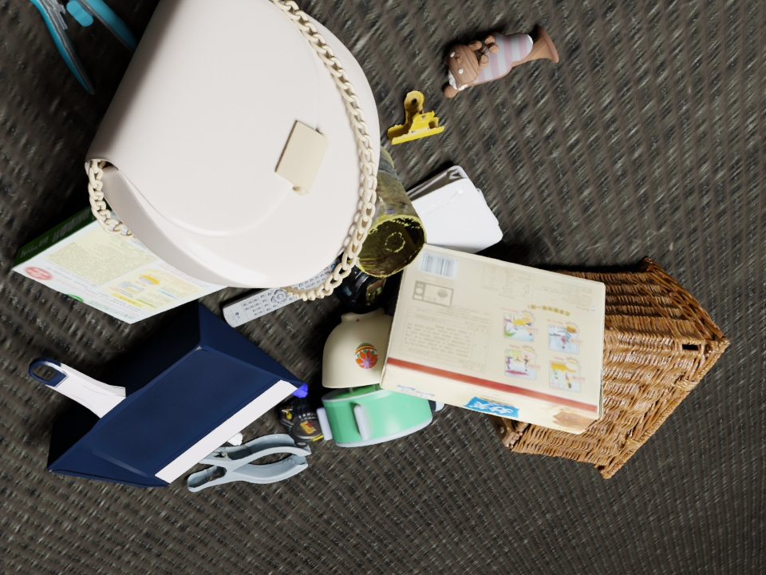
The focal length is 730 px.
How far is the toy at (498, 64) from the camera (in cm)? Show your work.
Edge pixels: (443, 87), (556, 49)
Real size ~ 10.6 cm
Size in pixels = sqrt((556 - 443)**2 + (87 - 49)**2) = 119 px
Depth = focal length * real size / size in pixels = 730 * 10.6 / 119 = 65.0 cm
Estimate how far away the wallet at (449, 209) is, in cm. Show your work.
Edge pixels: (434, 176), (477, 252)
Real size ~ 9.2 cm
Size in pixels = sqrt((477 - 434)**2 + (252 - 176)**2) = 87 px
Depth = focal length * real size / size in pixels = 730 * 9.2 / 87 = 77.2 cm
